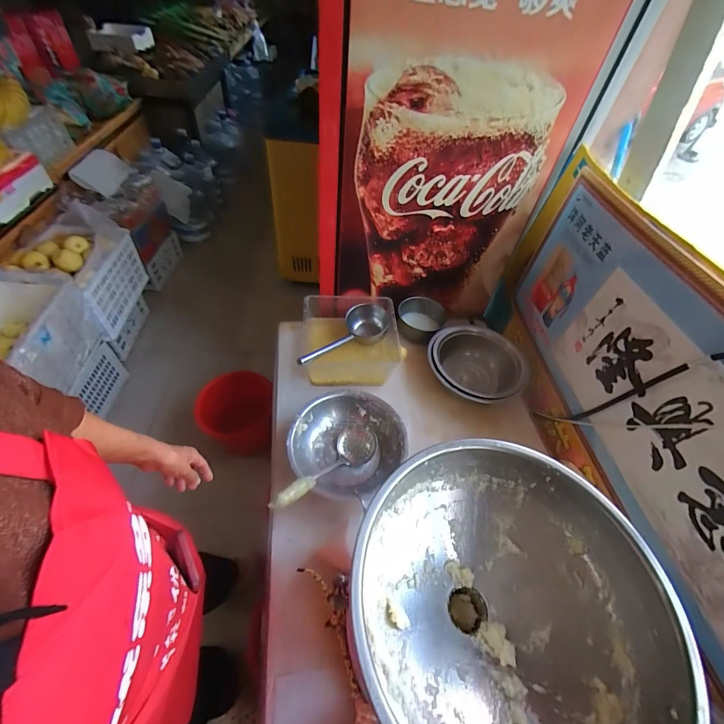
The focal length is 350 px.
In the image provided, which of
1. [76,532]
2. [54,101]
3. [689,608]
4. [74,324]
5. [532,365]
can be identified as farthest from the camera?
[54,101]

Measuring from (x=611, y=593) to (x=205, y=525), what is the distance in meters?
1.372

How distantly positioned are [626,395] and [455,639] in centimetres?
74.6

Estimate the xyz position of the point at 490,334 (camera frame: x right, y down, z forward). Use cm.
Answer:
(43.7, -9.4, 118.3)

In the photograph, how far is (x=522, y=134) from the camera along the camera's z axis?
3.060 ft

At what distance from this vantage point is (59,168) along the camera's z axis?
5.376 ft

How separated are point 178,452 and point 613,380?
1.003 metres

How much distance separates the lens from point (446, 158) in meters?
0.960

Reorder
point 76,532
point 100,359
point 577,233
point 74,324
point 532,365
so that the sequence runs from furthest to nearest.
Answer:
point 100,359 → point 74,324 → point 532,365 → point 577,233 → point 76,532

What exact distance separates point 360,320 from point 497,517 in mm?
894

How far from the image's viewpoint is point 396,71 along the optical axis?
0.801 m

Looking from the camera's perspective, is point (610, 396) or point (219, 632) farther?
point (219, 632)

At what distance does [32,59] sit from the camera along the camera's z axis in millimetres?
1818

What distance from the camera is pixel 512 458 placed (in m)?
0.354

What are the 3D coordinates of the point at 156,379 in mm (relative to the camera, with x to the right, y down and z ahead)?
(-1036, 87, 1757)

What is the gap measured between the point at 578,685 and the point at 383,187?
1.065 metres

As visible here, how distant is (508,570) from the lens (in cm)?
37.0

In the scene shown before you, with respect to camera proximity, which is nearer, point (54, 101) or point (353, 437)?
point (353, 437)

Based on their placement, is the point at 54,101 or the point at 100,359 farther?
the point at 54,101

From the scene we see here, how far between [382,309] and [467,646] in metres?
0.969

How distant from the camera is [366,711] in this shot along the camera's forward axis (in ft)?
1.098

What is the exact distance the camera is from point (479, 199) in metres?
1.052

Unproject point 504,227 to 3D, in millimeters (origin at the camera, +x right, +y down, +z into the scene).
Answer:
(457, -431, 1117)
